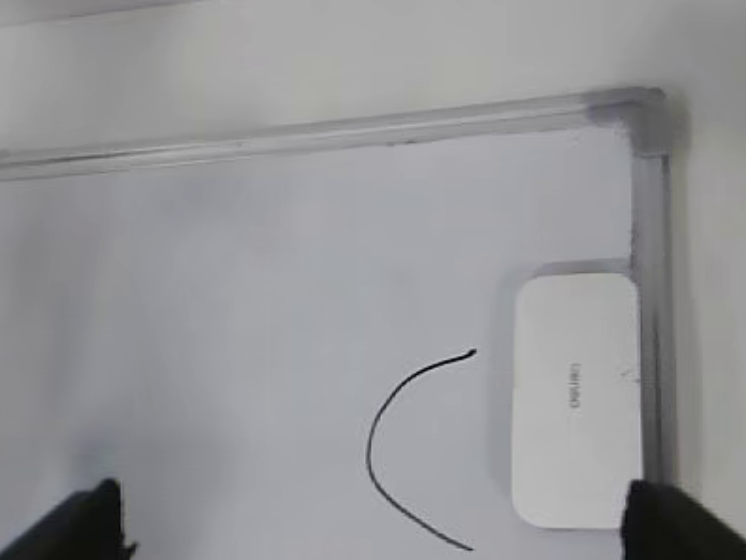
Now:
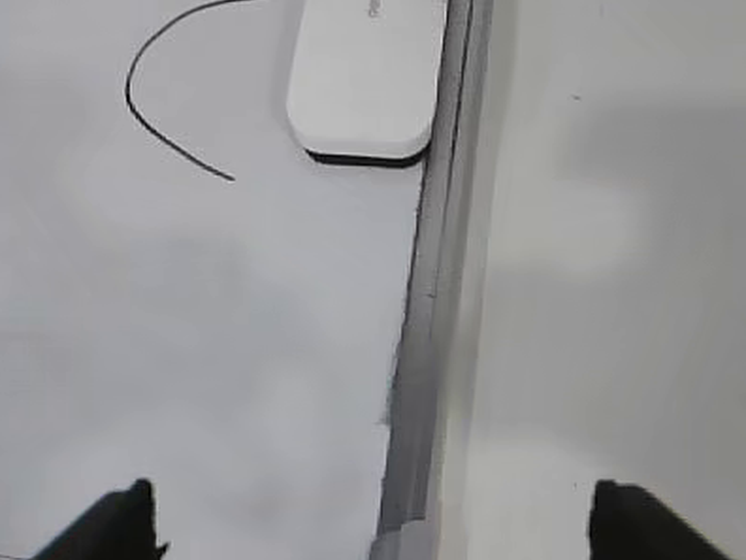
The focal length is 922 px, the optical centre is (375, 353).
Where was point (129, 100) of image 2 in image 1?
[371, 474]
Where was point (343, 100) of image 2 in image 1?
[560, 490]
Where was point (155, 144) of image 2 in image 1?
[399, 517]
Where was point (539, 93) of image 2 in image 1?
[735, 439]
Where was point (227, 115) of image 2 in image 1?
[455, 484]
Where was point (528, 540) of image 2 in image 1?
out of view
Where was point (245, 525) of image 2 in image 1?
out of view
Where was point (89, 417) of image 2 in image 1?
out of view
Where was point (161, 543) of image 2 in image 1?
on the gripper
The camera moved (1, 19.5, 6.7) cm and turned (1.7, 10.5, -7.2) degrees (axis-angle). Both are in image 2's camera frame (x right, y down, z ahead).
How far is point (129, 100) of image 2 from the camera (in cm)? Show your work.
Same point in image 1: (371, 474)
Lens distortion: small
With the camera's turn undone = (371, 474) rotated by (-1.7, -10.5, 7.2) degrees = (183, 492)
Disparity in y = 492 - 100 = 392 px
Pixels from centre = 492 - 353 = 139 px
Depth = (focal length · move down - pixels from centre · move ahead) / disparity = (922 · 19.5 - 139 · 6.7) / 392 = (17979 - 931.3) / 392 = 17047.7 / 392 = 43.5 cm
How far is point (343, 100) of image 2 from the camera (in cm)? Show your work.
Same point in image 1: (560, 490)
Lens distortion: small
With the camera's turn undone = (560, 490) rotated by (-1.7, -10.5, 7.2) degrees = (370, 527)
Disparity in y = 527 - 100 = 427 px
Pixels from centre = 527 - 353 = 174 px
Depth = (focal length · move down - pixels from centre · move ahead) / disparity = (922 · 19.5 - 174 · 6.7) / 427 = (17979 - 1165.8) / 427 = 16813.2 / 427 = 39.4 cm
